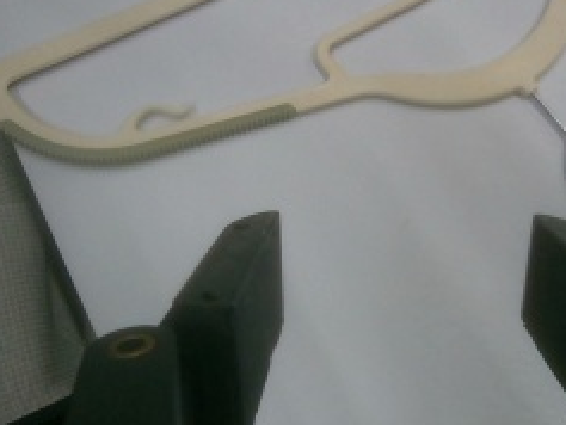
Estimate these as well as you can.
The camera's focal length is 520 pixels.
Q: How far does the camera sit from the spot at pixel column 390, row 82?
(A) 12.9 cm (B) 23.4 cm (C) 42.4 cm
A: B
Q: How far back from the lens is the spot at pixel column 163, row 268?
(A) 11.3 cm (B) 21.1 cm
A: B
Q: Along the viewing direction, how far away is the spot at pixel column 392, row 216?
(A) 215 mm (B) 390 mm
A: A
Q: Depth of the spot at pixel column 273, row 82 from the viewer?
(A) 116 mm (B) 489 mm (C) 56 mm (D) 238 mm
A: D
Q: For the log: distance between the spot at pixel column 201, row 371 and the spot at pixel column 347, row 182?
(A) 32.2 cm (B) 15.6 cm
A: B
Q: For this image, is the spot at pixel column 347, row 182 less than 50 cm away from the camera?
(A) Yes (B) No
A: A
